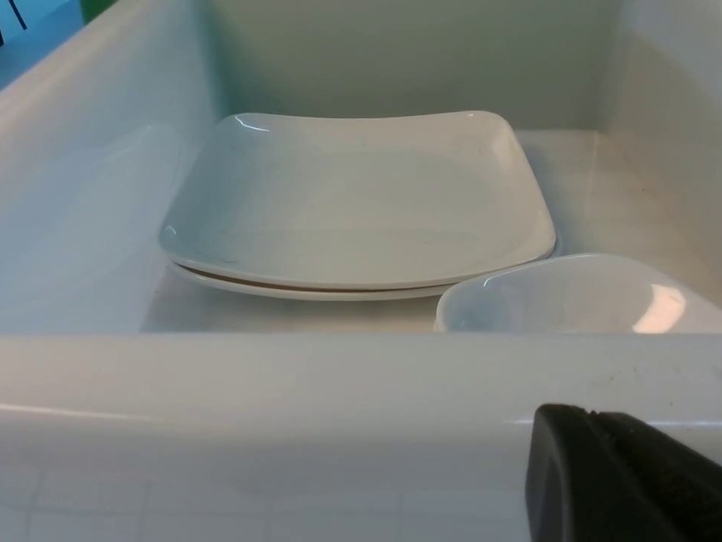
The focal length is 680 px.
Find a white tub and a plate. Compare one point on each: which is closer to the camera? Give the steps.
White tub: pixel (89, 424), depth: about 12.5 cm
Plate: pixel (337, 204), depth: about 47.1 cm
Compare the depths: 12.5 < 47.1
Closer: white tub
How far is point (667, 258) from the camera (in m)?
0.424
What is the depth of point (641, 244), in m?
0.438
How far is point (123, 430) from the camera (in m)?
0.124
